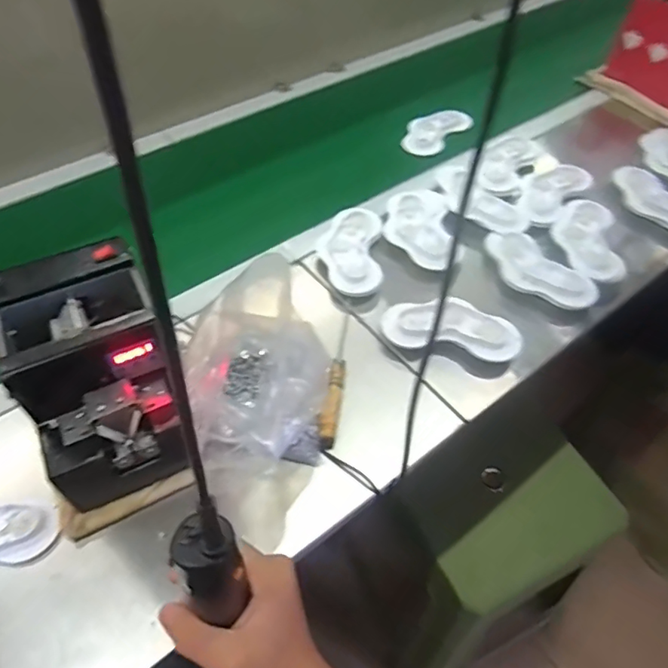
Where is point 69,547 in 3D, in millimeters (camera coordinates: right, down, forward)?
(-233, 189, 472)

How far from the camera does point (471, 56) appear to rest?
1.087 meters

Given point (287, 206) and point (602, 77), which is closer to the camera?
point (287, 206)

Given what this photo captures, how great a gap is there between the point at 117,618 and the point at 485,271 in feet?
1.820

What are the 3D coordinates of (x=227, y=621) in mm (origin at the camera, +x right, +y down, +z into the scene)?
(-69, 187, 348)

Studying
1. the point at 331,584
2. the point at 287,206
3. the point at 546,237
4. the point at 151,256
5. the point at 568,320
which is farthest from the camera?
the point at 331,584

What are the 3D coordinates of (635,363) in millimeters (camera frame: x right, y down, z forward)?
(624, 60, 1105)

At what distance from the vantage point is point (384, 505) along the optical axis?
44.54 inches

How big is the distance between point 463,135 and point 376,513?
764 mm

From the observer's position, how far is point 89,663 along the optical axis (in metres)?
0.417

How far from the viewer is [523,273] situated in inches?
25.66

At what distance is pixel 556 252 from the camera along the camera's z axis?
72.0 cm

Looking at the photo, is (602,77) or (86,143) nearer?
(86,143)

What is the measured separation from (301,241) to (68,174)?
0.401 m

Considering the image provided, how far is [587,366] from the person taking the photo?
1178mm

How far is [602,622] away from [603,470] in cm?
33.9

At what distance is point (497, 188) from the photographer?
0.782m

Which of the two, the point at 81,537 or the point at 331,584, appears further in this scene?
the point at 331,584

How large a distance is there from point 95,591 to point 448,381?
0.390 metres

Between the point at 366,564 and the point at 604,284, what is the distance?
2.499 ft

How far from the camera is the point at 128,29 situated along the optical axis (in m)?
0.786

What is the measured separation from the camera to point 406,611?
1.065 metres

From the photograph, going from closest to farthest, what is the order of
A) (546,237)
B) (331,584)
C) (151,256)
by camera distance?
1. (151,256)
2. (546,237)
3. (331,584)
